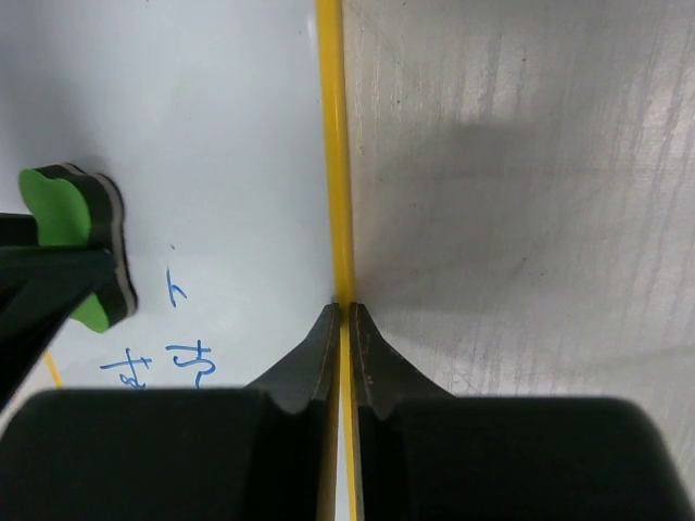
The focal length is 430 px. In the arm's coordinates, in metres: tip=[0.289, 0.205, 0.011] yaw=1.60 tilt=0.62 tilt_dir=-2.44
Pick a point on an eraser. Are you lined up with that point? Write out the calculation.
Eraser: pixel (74, 233)
Going straight down, the gripper lands at: (351, 308)
Gap right in the picture ≈ -0.117 m
Gap up in the picture ≈ 0.019 m
Picture right, in the arm's axes = (cos(yaw), sin(yaw)) = (cos(1.60), sin(1.60)) = (-0.029, 1.000)
Picture up, in the arm's axes = (-sin(yaw), cos(yaw)) = (-1.000, -0.029)
Move = gap right × picture right + gap up × picture up = -0.117 × (-0.029, 1.000) + 0.019 × (-1.000, -0.029) = (-0.016, -0.118) m
New position = tip + move = (0.289, 0.205) + (-0.016, -0.118) = (0.273, 0.087) m
Length of the move = √((-0.016)² + (-0.118)²) = 0.119 m
Lined up (within 0.02 m)? 0.119 ≥ 0.02, so no
